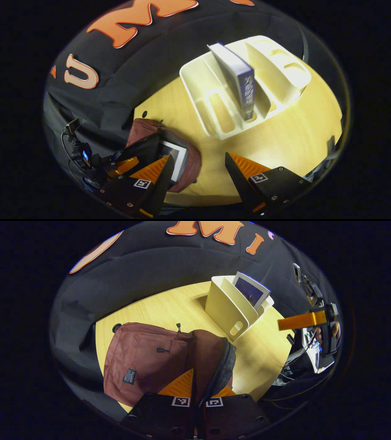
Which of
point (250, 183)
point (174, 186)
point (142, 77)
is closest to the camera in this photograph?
point (250, 183)

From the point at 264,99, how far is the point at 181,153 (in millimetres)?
320

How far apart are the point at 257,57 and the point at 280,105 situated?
7.52 inches

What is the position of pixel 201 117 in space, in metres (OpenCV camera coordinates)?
(0.015, 0.021, 0.255)

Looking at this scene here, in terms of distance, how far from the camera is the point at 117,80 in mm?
414

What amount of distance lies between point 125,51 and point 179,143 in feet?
1.544

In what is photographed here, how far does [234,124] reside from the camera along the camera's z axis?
1.049 feet

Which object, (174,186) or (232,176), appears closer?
(232,176)

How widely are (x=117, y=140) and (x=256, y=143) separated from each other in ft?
3.276

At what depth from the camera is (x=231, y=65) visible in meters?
0.141

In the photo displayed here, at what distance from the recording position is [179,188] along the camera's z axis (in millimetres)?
267

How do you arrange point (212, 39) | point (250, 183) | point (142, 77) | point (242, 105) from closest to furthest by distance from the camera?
point (250, 183), point (242, 105), point (212, 39), point (142, 77)

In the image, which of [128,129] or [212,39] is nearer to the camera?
[212,39]

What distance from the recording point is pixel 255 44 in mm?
223

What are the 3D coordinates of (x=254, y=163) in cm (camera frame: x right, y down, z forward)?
(7.1, 7.2, 9.4)

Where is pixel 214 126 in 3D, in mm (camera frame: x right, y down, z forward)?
(65, 65, 351)

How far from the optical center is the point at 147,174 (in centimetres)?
8.2

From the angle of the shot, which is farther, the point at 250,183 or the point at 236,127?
the point at 236,127

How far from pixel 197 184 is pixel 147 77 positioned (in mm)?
605

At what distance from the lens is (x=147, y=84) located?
0.537 m

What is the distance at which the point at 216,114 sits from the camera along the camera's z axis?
0.374 m

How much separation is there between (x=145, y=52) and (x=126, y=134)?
2.398ft

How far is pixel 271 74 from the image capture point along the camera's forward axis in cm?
22.5
